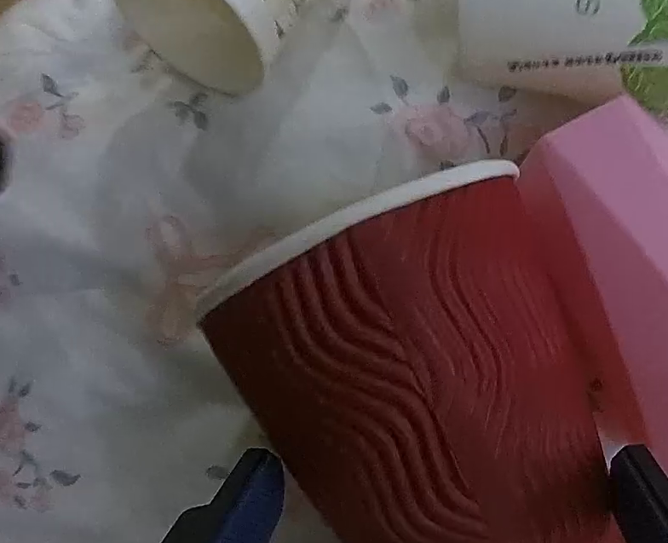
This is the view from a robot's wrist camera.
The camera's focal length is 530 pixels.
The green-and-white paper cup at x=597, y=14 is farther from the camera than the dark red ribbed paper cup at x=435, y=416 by 29 mm.
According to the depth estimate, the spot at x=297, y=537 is 163 mm from the camera.
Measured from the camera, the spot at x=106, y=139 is 196 mm away.
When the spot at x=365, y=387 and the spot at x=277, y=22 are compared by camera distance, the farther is the spot at x=277, y=22.
